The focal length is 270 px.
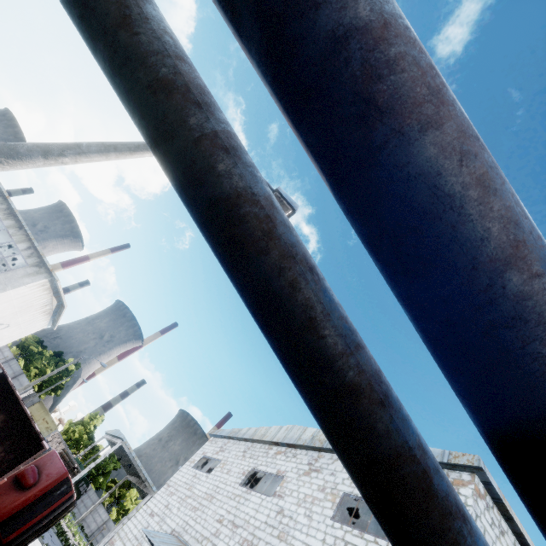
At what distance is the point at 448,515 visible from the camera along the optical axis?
169 centimetres

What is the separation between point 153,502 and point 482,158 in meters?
23.6

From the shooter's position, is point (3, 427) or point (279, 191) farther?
point (3, 427)

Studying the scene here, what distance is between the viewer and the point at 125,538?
50.5 feet

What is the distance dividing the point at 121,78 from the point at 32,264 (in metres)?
26.1

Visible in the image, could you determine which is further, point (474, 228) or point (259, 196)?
point (259, 196)

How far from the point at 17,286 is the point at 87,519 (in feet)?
165

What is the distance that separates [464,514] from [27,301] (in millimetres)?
30706

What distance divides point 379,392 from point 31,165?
5664mm

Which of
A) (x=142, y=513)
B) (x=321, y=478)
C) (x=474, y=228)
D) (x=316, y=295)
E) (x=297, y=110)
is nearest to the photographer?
(x=474, y=228)

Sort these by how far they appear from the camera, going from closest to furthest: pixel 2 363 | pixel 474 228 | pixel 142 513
pixel 474 228 → pixel 142 513 → pixel 2 363

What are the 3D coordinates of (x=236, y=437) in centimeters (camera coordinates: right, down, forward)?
(-245, 1112, 1848)

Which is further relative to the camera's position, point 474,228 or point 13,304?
point 13,304

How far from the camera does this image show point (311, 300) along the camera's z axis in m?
1.70

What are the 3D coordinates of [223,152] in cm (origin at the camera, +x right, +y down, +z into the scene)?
(-31, -76, 172)

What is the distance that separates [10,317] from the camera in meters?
24.2

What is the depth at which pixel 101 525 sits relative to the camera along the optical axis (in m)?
47.0

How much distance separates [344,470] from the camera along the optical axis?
11141mm

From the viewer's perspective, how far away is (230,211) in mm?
1680

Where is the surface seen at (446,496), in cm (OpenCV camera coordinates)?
(110, 142, 173)

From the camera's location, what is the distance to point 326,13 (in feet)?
3.15

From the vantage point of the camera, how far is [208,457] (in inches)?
738

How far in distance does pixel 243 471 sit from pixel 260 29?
18.3 m
